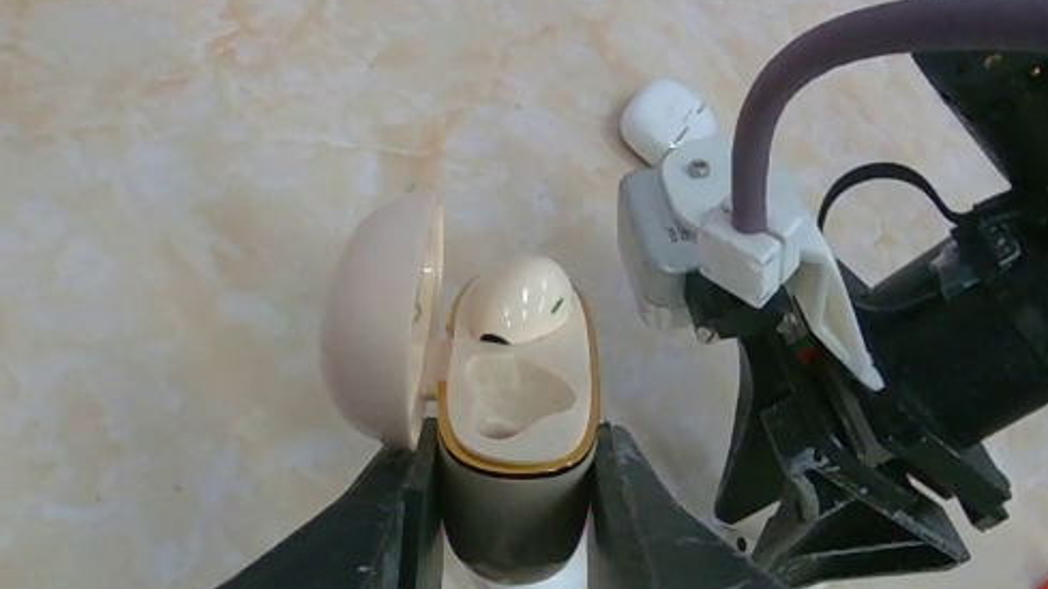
### What width must the gripper clear to close on the white earbud seen at x=519, y=307? Measure in millimetres. Use a full sentence.
The real width of the white earbud seen at x=519, y=307 is roughly 12mm.

### Depth reading at the white earbud seen at x=519, y=307? Measure in millimetres. Use a full sentence.
The white earbud seen at x=519, y=307 sits 134mm from the camera.

